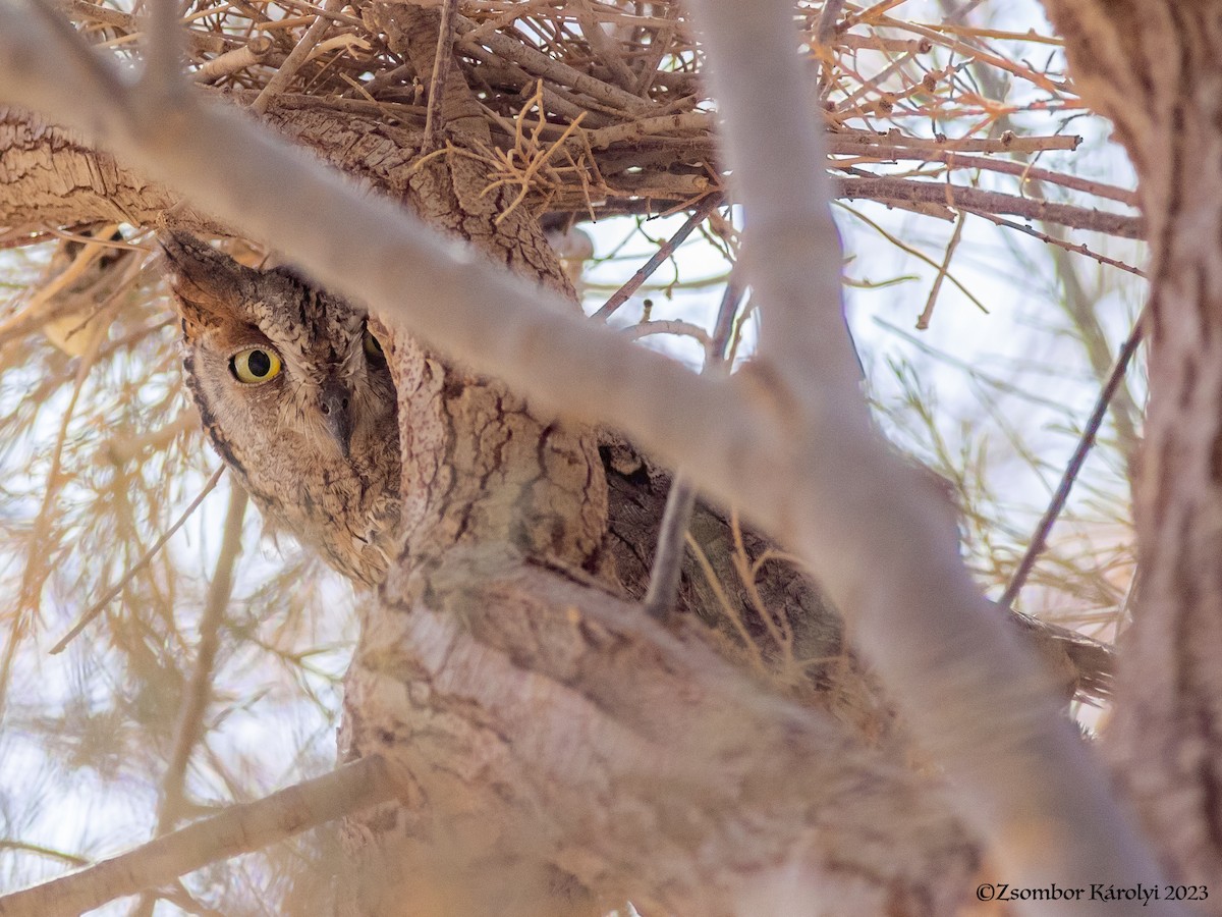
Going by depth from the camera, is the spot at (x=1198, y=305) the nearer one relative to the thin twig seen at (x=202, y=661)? Yep.
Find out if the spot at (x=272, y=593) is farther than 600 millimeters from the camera Nope.
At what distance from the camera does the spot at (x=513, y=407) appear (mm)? 297
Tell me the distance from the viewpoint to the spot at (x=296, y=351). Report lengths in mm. 387
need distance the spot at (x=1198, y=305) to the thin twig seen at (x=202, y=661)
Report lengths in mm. 221
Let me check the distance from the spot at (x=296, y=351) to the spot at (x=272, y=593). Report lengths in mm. 80
